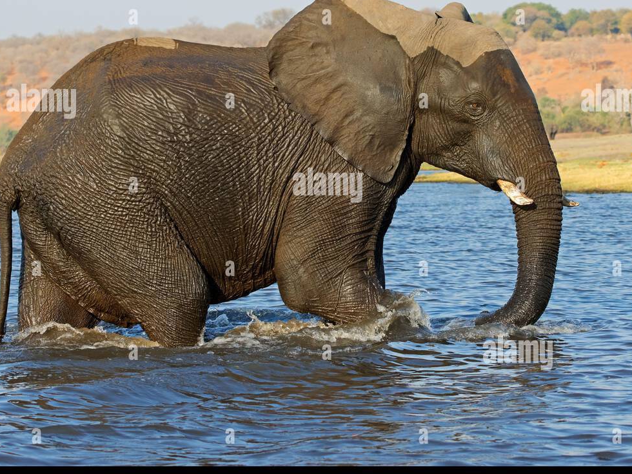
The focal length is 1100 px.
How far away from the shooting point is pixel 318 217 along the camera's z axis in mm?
8444

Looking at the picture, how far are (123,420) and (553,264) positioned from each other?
3.62 m

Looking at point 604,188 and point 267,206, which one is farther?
point 604,188

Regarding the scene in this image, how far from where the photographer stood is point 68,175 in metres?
8.18

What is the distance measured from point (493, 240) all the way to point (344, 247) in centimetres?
1236

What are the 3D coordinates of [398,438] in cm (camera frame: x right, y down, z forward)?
(51, 124, 681)

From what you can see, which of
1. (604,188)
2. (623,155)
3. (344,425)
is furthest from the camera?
(623,155)

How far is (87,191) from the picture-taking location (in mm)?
8177

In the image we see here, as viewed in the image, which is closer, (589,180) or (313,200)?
(313,200)

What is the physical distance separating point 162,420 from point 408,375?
2.08 m

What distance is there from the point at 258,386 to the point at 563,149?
121ft

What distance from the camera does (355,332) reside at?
8.83m

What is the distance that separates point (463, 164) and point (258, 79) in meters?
1.74

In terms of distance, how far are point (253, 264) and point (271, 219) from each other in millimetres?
426

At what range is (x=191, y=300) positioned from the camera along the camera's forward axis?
27.8 feet

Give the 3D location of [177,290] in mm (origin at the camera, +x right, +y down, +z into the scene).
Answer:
(-1061, 408, 8396)

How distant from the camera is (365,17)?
338 inches

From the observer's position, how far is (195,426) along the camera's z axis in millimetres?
7112

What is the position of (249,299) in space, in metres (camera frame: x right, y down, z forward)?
(-0.82, 0.77, 13.58)

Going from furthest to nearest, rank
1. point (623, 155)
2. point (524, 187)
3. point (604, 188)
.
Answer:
point (623, 155), point (604, 188), point (524, 187)

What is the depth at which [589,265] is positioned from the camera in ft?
52.3

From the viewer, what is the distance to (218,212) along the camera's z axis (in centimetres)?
848

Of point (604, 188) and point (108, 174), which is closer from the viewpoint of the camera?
point (108, 174)
